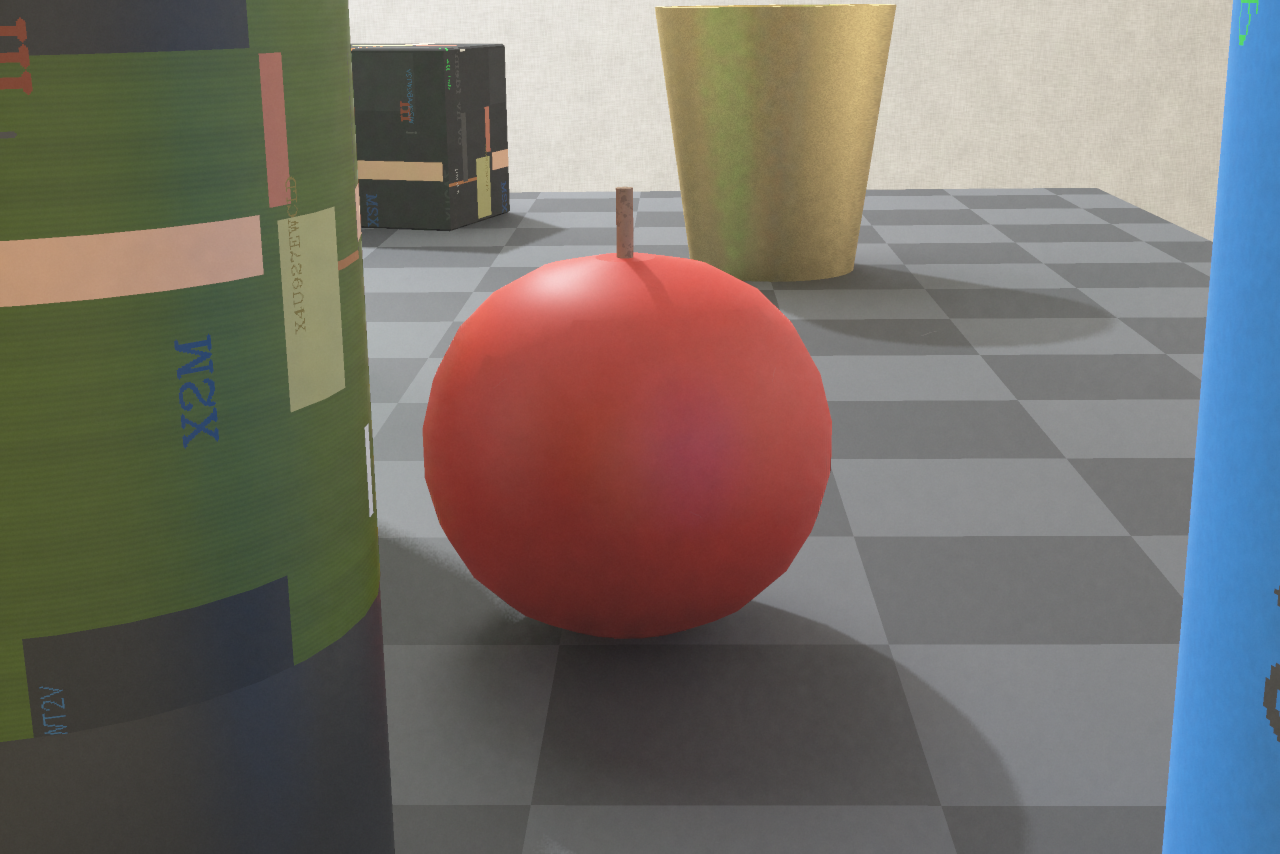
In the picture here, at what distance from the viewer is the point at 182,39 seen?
116 millimetres

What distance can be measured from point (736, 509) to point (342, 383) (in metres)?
0.091

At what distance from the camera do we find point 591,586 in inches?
8.67

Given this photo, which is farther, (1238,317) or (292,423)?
(292,423)

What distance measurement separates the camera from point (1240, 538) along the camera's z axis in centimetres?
10.8

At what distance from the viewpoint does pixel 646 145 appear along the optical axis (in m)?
3.025

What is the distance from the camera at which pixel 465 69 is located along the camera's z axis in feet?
2.170

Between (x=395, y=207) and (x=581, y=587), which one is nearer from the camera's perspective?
(x=581, y=587)

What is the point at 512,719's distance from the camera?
216mm

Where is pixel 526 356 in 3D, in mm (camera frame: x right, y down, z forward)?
(-15, -10, 219)

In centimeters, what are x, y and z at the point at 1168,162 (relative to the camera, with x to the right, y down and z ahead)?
(111.3, -55.7, 338.0)

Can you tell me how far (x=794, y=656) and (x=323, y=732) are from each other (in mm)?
109

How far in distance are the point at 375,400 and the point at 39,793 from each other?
0.266 meters

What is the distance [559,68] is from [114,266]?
2897mm

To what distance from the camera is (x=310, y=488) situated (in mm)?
134

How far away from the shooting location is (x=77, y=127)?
11.3 centimetres

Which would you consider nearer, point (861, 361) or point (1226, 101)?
point (1226, 101)
